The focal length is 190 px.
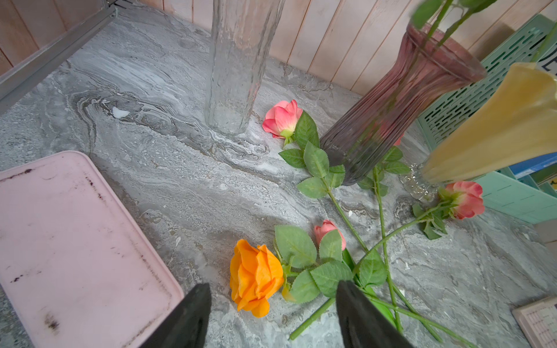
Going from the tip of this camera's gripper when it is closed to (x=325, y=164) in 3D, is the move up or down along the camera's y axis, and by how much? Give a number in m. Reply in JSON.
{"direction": "up", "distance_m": 0.070}

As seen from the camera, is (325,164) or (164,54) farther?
(164,54)

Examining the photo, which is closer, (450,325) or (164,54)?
(450,325)

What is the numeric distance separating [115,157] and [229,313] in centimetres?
22.3

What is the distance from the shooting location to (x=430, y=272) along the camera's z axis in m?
0.318

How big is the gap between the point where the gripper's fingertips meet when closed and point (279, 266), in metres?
0.119

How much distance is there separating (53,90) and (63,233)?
0.212 meters

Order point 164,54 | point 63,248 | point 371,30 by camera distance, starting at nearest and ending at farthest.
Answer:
point 63,248 < point 164,54 < point 371,30

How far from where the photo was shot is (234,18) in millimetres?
199

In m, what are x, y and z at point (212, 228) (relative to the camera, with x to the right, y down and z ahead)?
(-0.076, 0.059, 0.242)

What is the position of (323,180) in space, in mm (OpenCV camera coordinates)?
(78, 4, 304)

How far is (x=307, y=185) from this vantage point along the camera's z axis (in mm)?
309

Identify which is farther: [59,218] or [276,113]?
[276,113]

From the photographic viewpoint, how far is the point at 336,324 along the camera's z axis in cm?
23.4

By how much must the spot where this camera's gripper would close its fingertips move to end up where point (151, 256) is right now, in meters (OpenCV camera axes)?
(-0.116, 0.019, 0.091)

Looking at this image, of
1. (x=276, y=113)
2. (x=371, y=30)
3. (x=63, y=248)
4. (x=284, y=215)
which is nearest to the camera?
(x=63, y=248)

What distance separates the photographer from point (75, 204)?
0.185 m

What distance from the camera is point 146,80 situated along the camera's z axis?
324mm

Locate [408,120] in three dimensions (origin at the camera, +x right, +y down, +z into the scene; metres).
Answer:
(0.173, -0.069, 0.249)

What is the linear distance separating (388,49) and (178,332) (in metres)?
0.655

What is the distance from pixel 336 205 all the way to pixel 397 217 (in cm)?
13.7

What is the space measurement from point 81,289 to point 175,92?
0.922ft

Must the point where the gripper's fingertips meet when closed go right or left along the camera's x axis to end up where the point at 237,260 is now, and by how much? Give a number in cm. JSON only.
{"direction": "left", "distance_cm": 3.9}

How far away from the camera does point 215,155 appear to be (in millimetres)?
294

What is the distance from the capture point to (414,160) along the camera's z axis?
0.469 meters

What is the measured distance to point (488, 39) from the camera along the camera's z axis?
0.473m

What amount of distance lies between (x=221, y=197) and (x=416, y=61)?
0.268 metres
